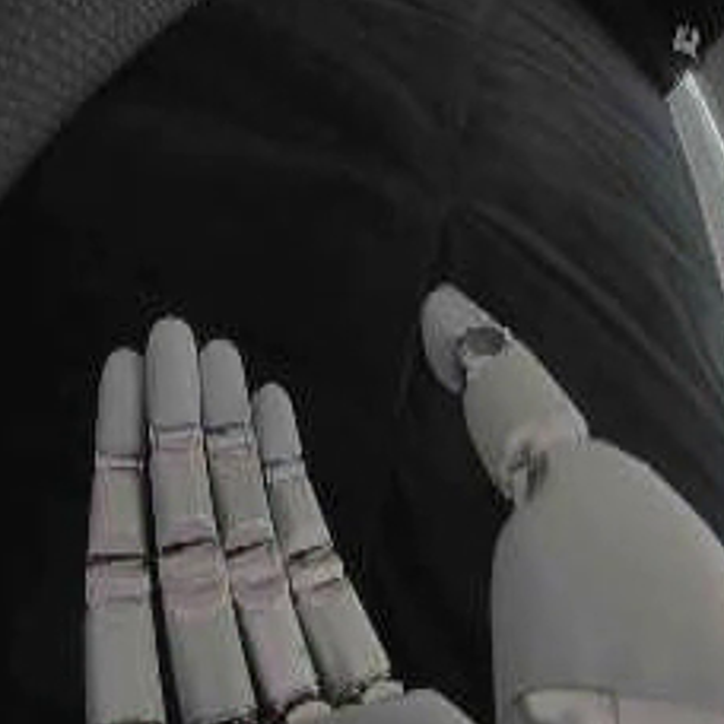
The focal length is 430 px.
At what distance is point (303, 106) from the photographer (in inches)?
34.91

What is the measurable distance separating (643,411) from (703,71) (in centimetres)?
278.3

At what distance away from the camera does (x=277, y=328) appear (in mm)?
673

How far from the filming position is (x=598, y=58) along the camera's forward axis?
1932mm

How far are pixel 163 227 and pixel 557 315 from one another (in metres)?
0.870

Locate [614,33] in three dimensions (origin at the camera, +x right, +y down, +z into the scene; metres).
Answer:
(1.616, -1.851, 2.318)

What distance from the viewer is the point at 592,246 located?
1186mm

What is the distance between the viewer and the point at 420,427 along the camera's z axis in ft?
2.332

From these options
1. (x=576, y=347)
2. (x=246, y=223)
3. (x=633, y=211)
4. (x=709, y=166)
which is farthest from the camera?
(x=709, y=166)

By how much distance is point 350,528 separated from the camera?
601 mm

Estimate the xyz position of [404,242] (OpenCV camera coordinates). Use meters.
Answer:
(0.084, -0.193, 0.853)

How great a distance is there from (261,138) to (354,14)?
0.563 m

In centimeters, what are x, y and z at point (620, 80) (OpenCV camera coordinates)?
(139.3, -132.6, 198.3)

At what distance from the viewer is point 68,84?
243 millimetres

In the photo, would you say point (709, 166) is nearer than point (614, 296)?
No

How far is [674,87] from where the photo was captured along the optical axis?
235.9 cm

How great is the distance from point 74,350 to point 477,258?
78.6 centimetres

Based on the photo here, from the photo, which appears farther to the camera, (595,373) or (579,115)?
(579,115)

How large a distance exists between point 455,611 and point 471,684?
99mm

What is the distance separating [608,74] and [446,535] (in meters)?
2.251

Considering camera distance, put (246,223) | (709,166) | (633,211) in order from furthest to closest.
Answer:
1. (709,166)
2. (633,211)
3. (246,223)

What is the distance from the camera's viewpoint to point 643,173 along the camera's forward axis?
64.10 inches

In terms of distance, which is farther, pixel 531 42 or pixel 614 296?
pixel 531 42
